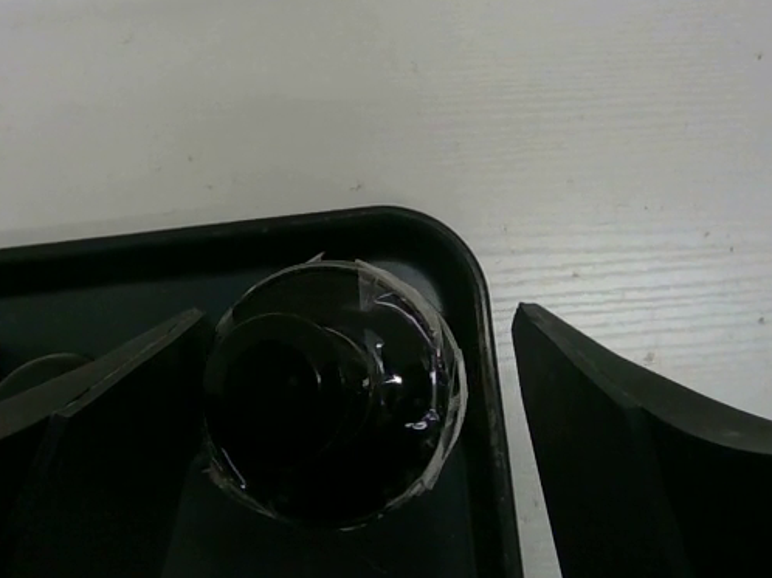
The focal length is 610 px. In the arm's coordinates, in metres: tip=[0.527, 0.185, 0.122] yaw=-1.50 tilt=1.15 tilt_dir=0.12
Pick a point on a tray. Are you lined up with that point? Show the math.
Tray: pixel (444, 553)
Going straight down, the gripper lands at: (362, 321)
Error right in the image ≈ 0.015 m
Error up in the image ≈ -0.071 m
Image right, in the arm's axes = (cos(yaw), sin(yaw)) = (cos(-1.50), sin(-1.50)) = (0.071, -0.997)
Image up, in the arm's axes = (-sin(yaw), cos(yaw)) = (0.997, 0.071)
Move = error right × image right + error up × image up = 0.015 × (0.071, -0.997) + (-0.071) × (0.997, 0.071) = (-0.070, -0.020) m
Target = tip + move = (0.527, 0.185) + (-0.070, -0.020) = (0.457, 0.165) m
Length of the move = √((-0.070)² + (-0.020)²) = 0.073 m
Lined up (within 0.02 m)? 0.073 ≥ 0.02, so no
